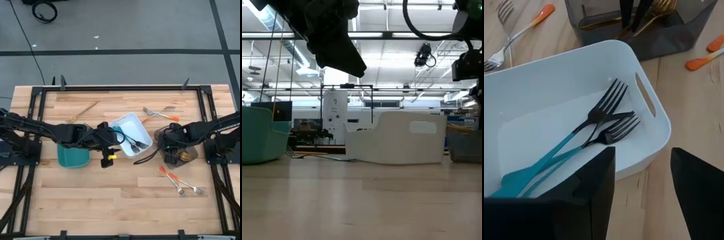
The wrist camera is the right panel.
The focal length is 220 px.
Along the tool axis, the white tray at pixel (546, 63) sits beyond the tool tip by 5.7 inches.
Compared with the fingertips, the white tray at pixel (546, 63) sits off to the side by 3.9 inches to the left.
